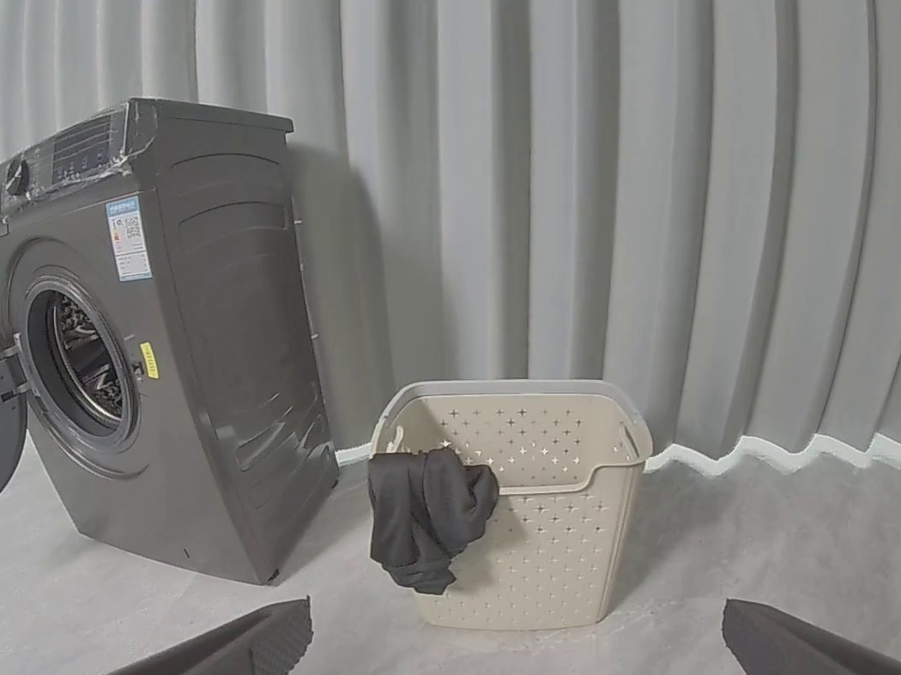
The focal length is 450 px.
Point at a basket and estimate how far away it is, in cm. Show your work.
Pixel: (566, 448)
Edges: (511, 381), (511, 629)
Size in the image = 629 − 381 = 248 px
True size ≈ 42.8 cm
Distance from the camera = focal length × true size / size in the image = 450 × 42.8 / 248 = 77.7 cm
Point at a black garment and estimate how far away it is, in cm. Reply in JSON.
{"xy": [434, 503], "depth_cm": 53.1}
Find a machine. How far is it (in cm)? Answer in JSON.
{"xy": [131, 320], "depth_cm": 52.7}
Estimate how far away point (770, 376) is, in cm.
110.7
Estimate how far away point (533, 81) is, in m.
0.849
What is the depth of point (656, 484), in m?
1.083
